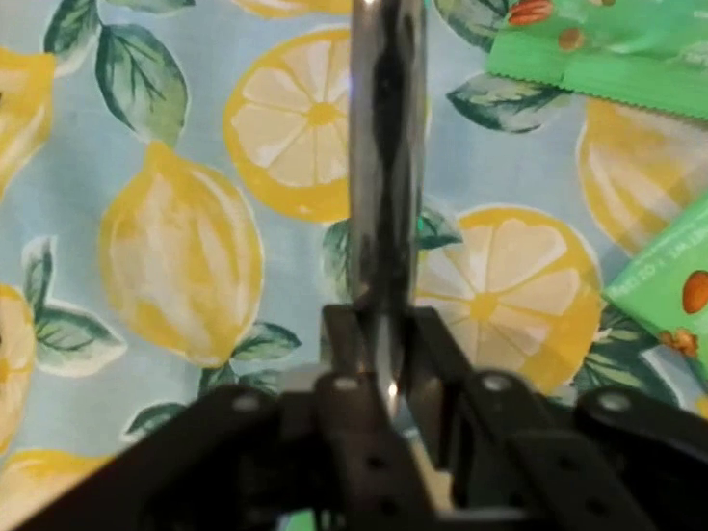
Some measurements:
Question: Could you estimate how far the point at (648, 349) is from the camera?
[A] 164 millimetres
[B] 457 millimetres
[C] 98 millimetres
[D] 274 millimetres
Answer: D

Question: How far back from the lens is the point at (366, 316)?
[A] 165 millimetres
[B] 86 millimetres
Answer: A

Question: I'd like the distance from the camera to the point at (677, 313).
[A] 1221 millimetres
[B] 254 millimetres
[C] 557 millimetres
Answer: B

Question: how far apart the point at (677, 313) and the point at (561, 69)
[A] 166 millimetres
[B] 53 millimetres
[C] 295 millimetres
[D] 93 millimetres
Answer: D

